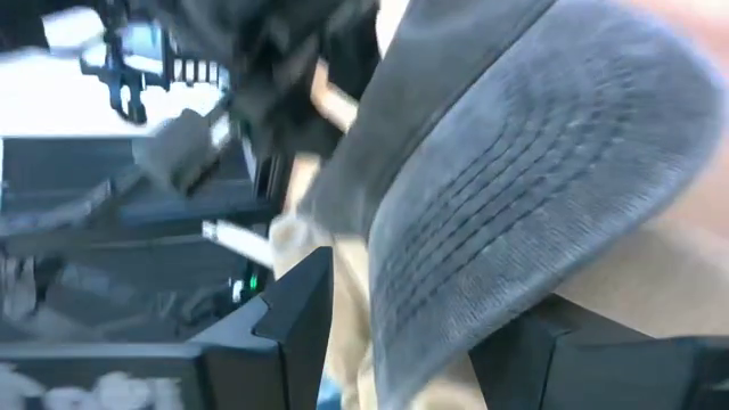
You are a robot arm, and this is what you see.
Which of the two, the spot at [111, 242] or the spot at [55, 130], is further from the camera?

The spot at [55, 130].

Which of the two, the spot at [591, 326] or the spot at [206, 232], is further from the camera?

The spot at [206, 232].

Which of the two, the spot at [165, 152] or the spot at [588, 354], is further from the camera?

The spot at [165, 152].

